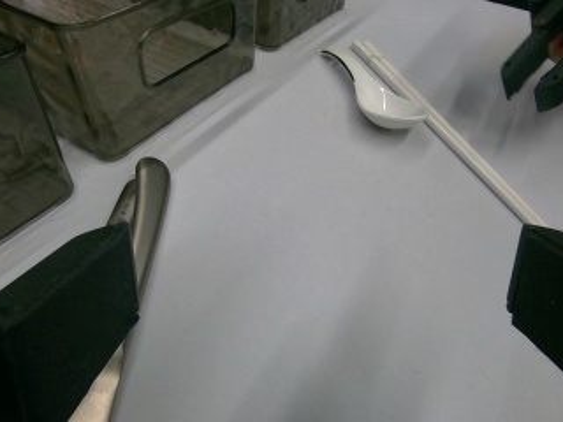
What is the direct line distance between the spot at pixel (139, 371) and the spot at pixel (197, 210)?
A: 0.734 m
B: 0.084 m
C: 0.356 m
D: 0.173 m
B: 0.084 m
dist the spot at pixel (226, 389) to the spot at pixel (530, 129)?
A: 0.838 m
B: 0.283 m
C: 0.406 m
D: 0.584 m
B: 0.283 m
How far back from the lens is the spot at pixel (220, 78)?
A: 0.566 m
B: 0.270 m
C: 2.483 m
D: 1.186 m
B: 0.270 m
I'm trying to figure out if the spot at pixel (530, 129) or the spot at pixel (226, 389) is closer to the camera. Which?
A: the spot at pixel (226, 389)
B: the spot at pixel (530, 129)
A: the spot at pixel (226, 389)
